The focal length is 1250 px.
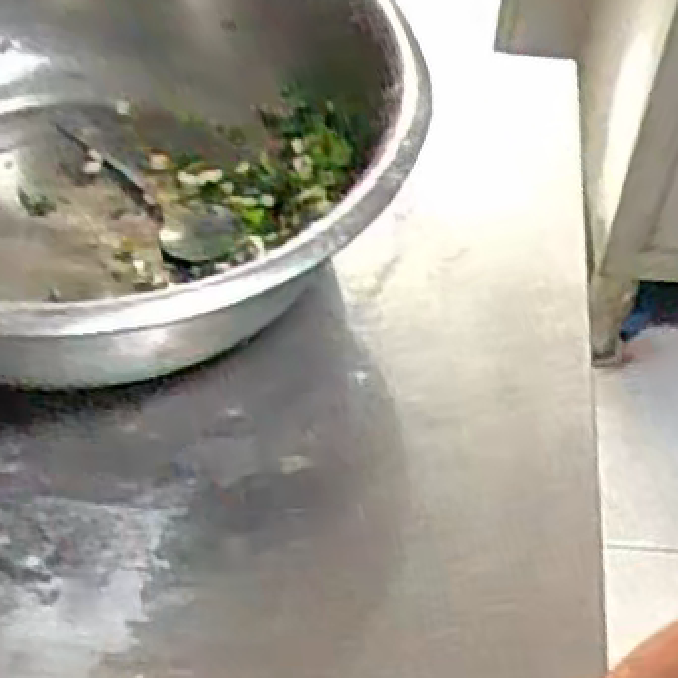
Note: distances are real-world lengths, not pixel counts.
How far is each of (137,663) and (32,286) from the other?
0.719 feet

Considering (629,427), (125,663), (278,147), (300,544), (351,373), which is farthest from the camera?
(629,427)

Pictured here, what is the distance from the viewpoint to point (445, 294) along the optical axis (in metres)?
0.645

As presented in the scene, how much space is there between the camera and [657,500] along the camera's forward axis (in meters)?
1.756

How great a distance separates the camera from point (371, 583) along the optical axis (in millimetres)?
527

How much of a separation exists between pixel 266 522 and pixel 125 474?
0.219ft

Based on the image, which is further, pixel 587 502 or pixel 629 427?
pixel 629 427

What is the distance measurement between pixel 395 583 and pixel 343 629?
32mm

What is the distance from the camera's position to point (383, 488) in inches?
22.09

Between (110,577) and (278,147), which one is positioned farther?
(278,147)

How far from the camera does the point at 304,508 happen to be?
54.9 cm

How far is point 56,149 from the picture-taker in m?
0.692

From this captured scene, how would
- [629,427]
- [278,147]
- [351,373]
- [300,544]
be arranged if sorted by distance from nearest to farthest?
1. [300,544]
2. [351,373]
3. [278,147]
4. [629,427]

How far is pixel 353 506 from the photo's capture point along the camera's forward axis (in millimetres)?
552

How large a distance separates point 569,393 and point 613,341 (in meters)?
1.084

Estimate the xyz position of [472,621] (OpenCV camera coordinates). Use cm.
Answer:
(5.6, 11.8, 51.2)

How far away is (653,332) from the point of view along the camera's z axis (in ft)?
5.476

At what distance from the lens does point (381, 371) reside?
604 mm

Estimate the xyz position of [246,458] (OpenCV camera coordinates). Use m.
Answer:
(-0.042, 0.055, 0.563)

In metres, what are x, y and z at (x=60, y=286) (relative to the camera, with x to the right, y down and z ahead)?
(-0.137, -0.025, 0.622)

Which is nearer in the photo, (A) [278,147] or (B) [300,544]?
(B) [300,544]

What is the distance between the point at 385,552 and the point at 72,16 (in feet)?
1.169

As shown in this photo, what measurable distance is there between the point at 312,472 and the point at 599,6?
1.522 meters
